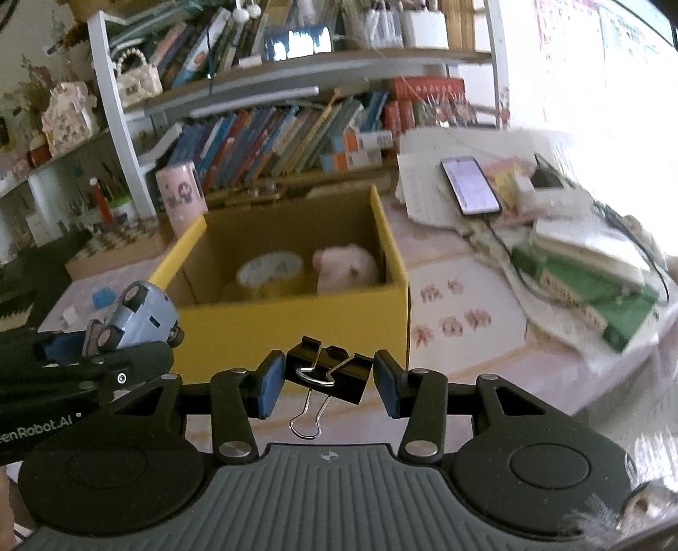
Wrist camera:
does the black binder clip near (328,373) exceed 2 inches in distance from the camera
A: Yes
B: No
A
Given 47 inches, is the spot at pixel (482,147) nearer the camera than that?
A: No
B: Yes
B
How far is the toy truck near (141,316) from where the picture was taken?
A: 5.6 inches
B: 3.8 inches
A
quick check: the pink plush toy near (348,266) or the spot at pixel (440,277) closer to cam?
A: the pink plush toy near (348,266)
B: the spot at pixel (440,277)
A
